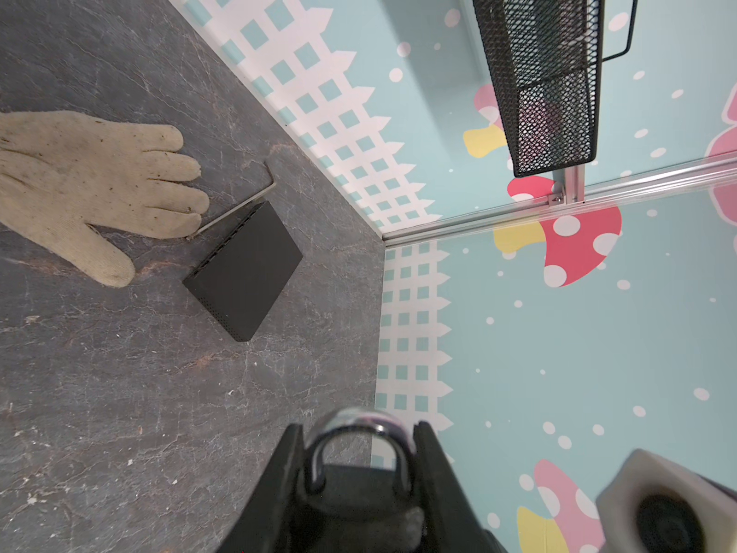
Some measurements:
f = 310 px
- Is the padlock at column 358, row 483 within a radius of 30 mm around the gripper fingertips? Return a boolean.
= True
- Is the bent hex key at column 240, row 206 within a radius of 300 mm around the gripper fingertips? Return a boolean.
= False
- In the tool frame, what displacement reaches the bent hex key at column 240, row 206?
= Left: 151 mm; down: 33 mm; forward: 357 mm
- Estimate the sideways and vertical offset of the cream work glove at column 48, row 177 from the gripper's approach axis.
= Left: 249 mm; up: 36 mm
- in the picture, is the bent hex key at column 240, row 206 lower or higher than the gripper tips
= Higher
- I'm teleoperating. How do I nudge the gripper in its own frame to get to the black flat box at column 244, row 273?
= Left: 133 mm; down: 95 mm; forward: 288 mm
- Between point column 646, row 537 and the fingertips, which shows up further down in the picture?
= Point column 646, row 537
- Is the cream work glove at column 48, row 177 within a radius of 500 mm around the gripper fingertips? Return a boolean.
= True
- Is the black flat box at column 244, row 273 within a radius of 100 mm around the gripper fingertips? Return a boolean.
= False
